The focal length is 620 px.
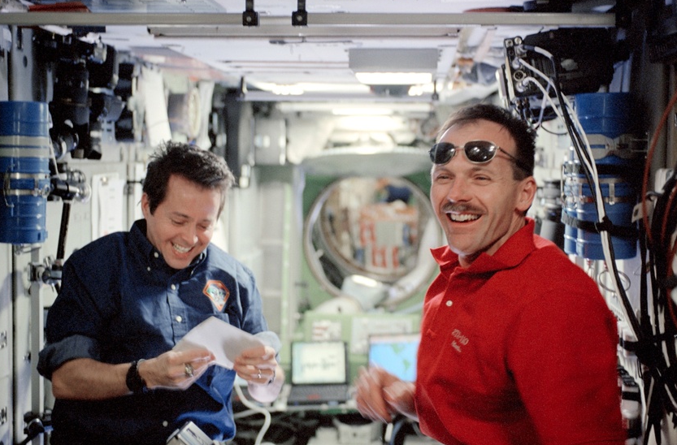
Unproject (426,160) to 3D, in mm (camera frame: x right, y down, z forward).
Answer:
(1030, -730, 7215)

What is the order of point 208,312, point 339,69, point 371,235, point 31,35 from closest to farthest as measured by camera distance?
point 208,312
point 31,35
point 339,69
point 371,235

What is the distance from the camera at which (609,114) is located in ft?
7.48

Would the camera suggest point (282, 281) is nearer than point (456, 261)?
No

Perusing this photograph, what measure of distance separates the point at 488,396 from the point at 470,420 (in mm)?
99

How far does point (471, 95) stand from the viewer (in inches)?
230

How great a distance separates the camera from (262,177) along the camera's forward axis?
23.4ft

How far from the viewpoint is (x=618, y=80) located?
261 cm

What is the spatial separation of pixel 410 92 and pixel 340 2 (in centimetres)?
198

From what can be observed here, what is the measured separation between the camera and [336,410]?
5.76m

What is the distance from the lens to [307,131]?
6.90m

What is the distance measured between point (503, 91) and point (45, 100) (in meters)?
2.31

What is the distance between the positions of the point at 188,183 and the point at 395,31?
1.15 meters

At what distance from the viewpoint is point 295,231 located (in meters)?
7.33

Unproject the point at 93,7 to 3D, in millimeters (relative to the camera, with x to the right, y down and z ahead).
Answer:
(-1094, -959, 2739)

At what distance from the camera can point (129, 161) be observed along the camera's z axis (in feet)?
13.9

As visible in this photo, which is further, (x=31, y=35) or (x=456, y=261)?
(x=31, y=35)

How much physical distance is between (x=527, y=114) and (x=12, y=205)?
2.29 meters

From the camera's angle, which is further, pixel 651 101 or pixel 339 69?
pixel 339 69

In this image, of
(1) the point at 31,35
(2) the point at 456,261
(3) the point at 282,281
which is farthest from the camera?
(3) the point at 282,281

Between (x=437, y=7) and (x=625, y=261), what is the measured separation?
1.37 metres

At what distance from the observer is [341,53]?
3.70 meters

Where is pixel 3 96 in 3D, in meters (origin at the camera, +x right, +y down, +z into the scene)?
(-1.53, -0.58, 2.82)
